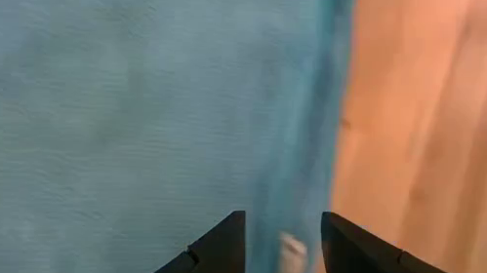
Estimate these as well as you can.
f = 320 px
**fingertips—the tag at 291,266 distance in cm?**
around 4.2 cm

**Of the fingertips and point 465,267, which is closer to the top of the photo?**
the fingertips

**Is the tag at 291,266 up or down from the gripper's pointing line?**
down

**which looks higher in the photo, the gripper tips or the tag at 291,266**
the gripper tips

